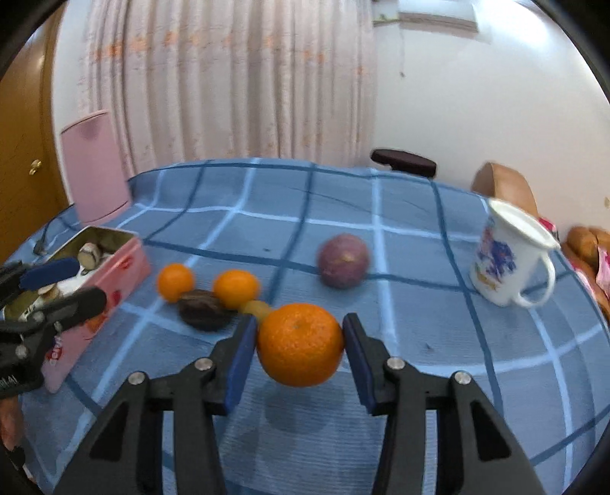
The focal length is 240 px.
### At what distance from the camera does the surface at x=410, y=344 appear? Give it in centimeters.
16 cm

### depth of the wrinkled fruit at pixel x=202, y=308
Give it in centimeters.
16 cm

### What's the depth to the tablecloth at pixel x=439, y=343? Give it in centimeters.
16 cm

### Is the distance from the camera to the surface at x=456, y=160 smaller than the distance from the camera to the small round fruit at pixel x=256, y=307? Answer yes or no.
No

